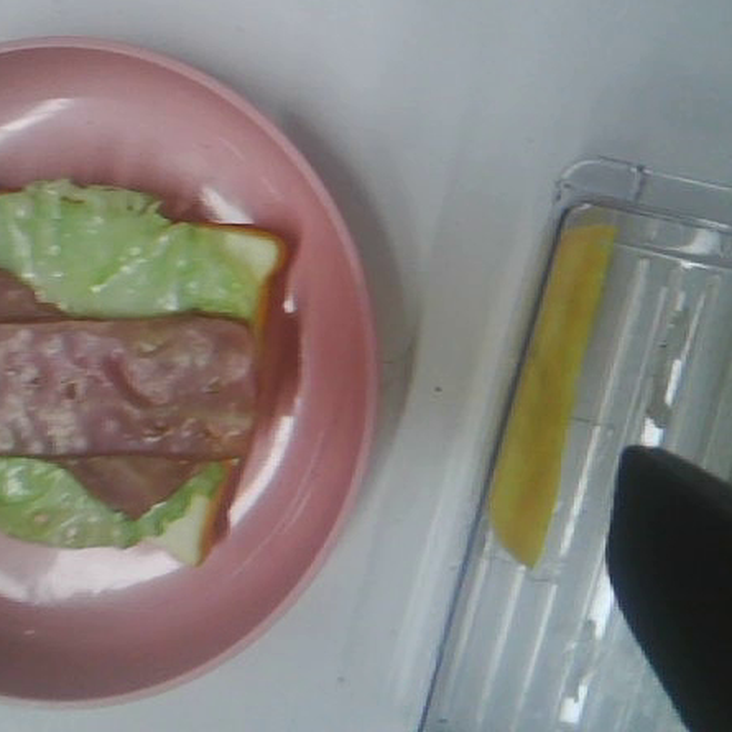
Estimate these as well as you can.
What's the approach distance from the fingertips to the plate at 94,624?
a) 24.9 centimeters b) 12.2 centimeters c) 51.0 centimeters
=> b
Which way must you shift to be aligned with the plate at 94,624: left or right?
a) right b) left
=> b
